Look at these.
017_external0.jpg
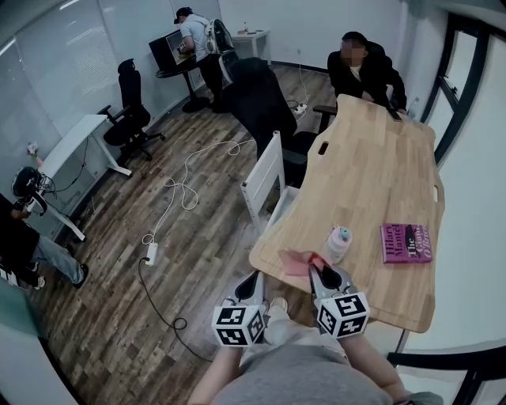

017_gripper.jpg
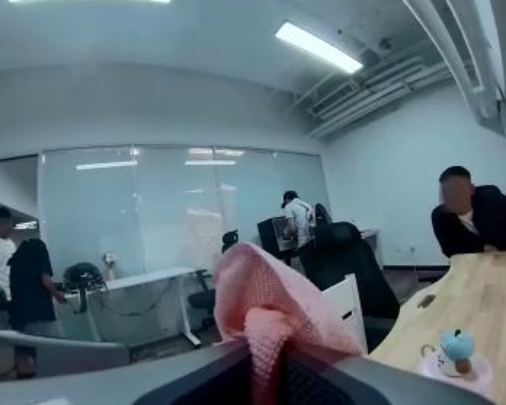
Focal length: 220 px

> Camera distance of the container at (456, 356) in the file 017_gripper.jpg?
roughly 0.10 m
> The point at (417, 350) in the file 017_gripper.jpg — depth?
roughly 0.32 m
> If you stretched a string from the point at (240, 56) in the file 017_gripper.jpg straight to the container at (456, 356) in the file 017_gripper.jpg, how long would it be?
roughly 3.34 m
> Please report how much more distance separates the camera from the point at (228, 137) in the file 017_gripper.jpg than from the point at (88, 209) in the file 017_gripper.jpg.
roughly 1.04 m
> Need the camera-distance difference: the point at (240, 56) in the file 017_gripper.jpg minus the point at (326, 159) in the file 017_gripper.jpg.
roughly -1.50 m
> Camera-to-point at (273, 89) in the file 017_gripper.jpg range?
roughly 3.84 m
